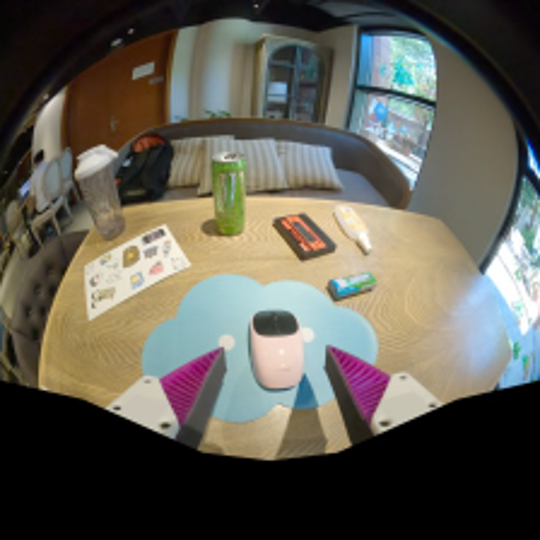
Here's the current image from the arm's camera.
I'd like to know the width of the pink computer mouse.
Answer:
5.6 centimetres
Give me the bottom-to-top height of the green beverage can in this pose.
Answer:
15.1 centimetres
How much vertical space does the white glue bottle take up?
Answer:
2.1 centimetres
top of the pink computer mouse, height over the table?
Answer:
3.7 centimetres
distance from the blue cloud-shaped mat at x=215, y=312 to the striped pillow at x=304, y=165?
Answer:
107.5 centimetres
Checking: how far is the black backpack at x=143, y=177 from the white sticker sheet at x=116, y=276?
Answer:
90.1 centimetres
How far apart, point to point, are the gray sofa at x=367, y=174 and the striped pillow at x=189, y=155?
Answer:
118.6 centimetres
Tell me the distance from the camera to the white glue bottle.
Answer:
45.6 centimetres
